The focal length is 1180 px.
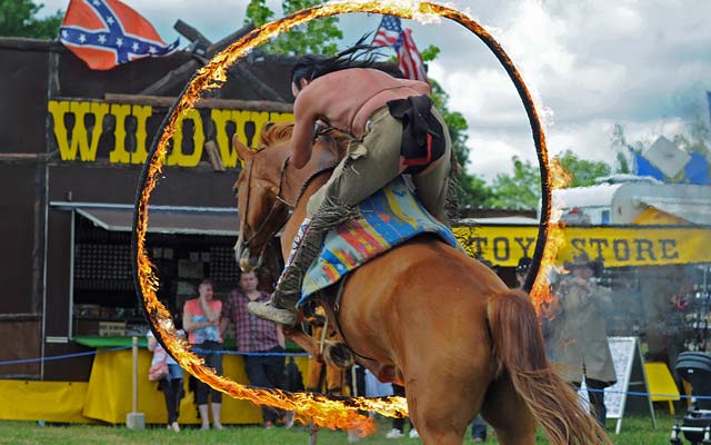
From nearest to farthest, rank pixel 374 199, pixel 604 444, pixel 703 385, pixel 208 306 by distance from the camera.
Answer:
pixel 604 444
pixel 374 199
pixel 703 385
pixel 208 306

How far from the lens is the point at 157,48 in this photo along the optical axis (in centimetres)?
1656

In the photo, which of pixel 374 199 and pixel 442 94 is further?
pixel 442 94

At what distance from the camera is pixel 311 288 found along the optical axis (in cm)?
692

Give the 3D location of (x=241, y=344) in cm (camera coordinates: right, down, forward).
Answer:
(-144, 154, 1488)

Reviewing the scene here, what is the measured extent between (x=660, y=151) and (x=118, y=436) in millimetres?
6914

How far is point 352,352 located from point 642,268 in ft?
34.5

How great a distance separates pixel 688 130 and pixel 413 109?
19.4ft

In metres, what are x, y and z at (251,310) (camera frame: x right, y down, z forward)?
(-0.70, 0.59, 7.89)

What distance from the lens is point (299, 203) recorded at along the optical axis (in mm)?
7648

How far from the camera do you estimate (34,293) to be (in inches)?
632

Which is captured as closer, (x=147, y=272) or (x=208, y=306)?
(x=147, y=272)

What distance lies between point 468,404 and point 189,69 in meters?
11.7

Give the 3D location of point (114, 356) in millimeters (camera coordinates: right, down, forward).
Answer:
(-3158, 1757, 15445)

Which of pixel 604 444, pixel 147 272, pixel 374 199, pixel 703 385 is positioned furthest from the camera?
pixel 703 385

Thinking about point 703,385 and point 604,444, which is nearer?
point 604,444

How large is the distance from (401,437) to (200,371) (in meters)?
5.83

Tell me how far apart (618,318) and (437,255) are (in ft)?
37.2

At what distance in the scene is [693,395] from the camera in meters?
11.7

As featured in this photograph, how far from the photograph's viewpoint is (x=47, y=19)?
50.5 m

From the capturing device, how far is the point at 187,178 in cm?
1684

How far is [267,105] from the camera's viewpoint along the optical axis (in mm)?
17094

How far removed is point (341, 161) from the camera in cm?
705
